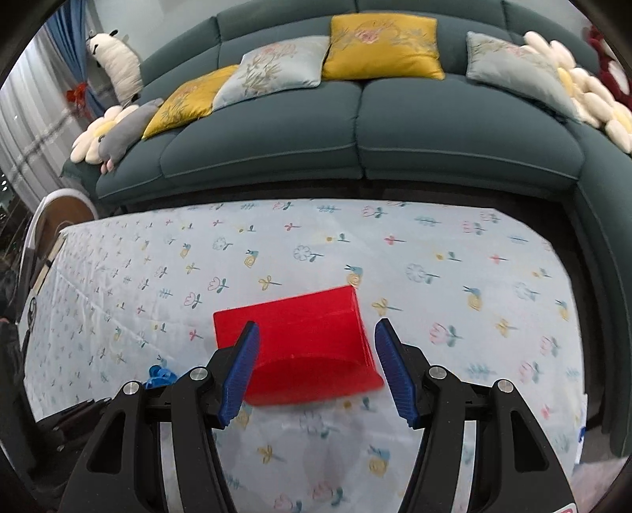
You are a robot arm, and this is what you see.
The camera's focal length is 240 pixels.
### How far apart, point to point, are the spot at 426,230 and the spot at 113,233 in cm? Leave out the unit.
49.8

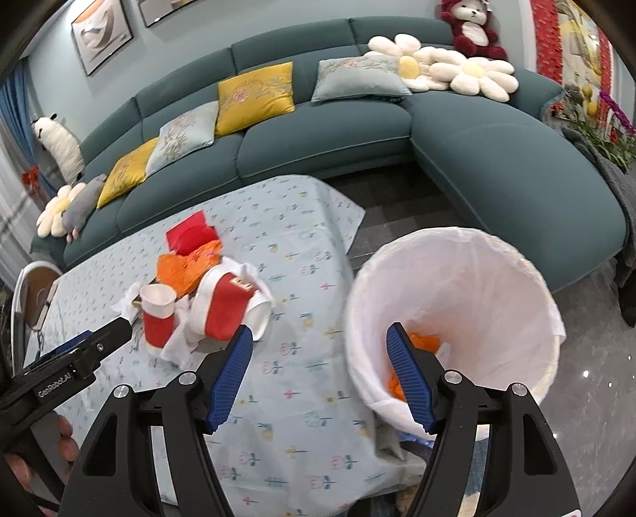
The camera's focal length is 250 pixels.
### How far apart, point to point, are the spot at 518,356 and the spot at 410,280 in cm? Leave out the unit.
19.5

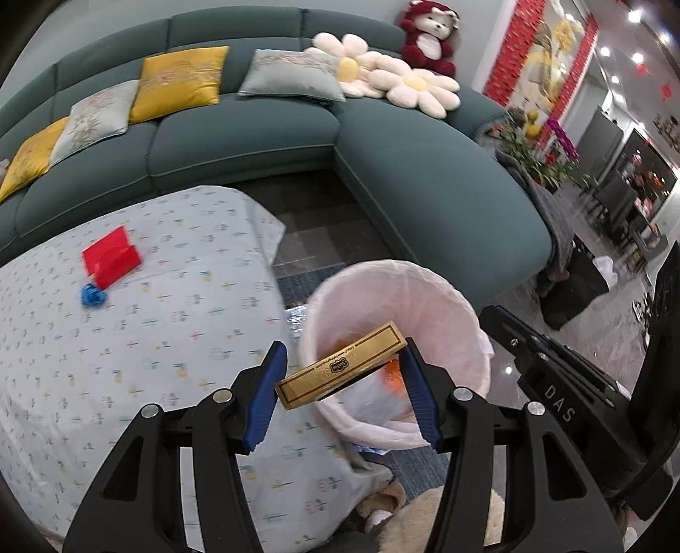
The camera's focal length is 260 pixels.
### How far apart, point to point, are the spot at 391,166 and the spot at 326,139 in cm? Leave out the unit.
31.9

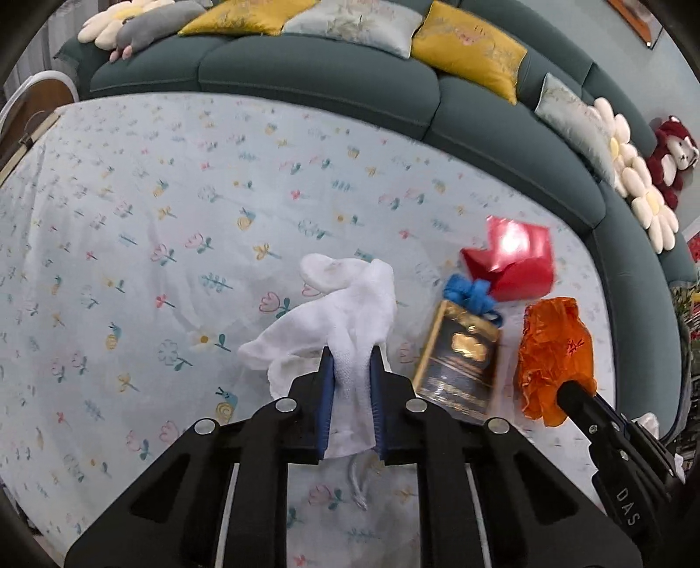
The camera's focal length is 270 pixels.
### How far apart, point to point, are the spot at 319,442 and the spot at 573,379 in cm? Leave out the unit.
15.0

